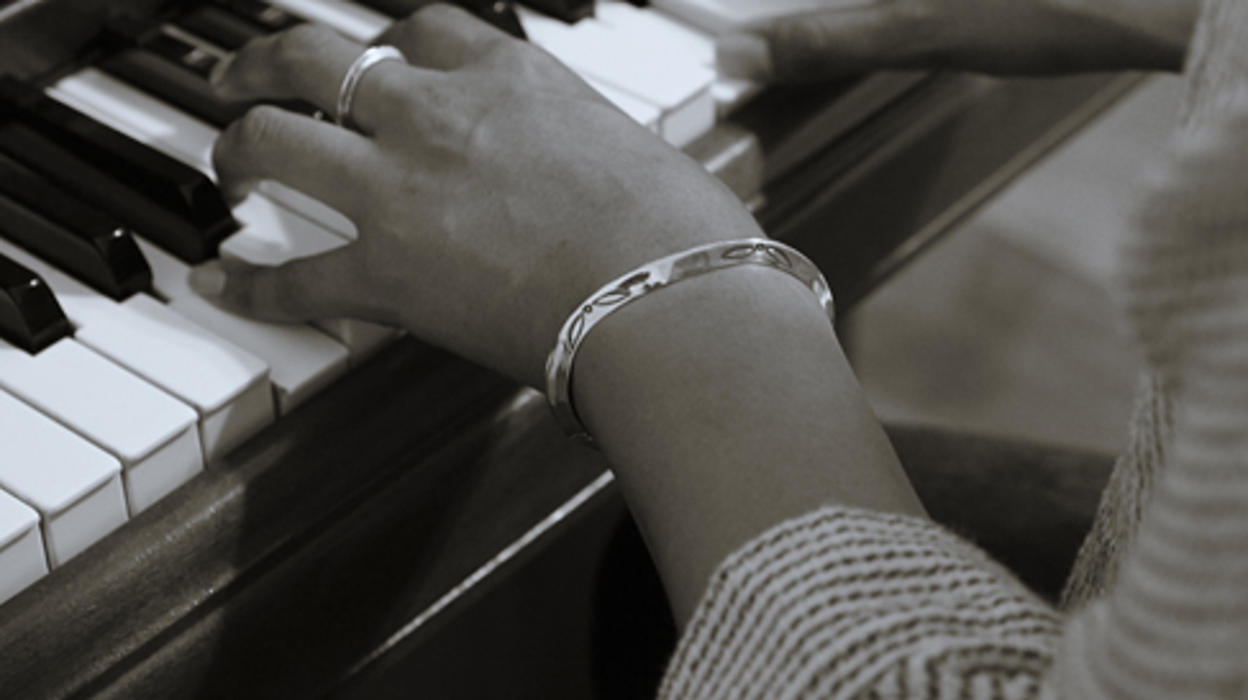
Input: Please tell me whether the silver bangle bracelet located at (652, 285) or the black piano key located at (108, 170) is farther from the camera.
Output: The black piano key.
